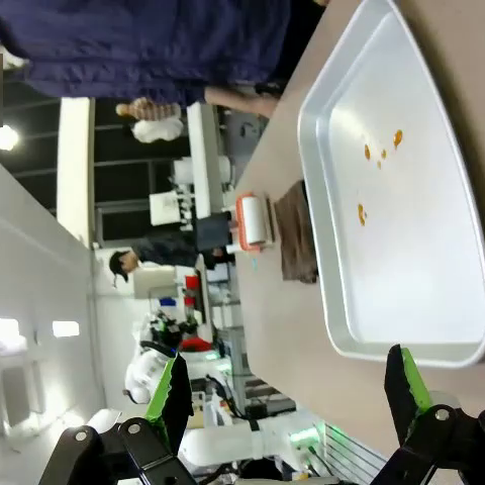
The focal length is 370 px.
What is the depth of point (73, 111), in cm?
542.6
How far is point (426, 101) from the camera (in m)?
0.27
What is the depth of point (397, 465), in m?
0.07
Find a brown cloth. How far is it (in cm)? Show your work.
Position in the image: (292, 207)
Opposite edges: (290, 189), (301, 281)
Apparent size = √((301 − 290)² + (281 − 189)²) = 93 px
Actual size ≈ 16.3 cm
Distance from the camera = focal length × actual size / apparent size = 370 × 16.3 / 93 = 64.8 cm
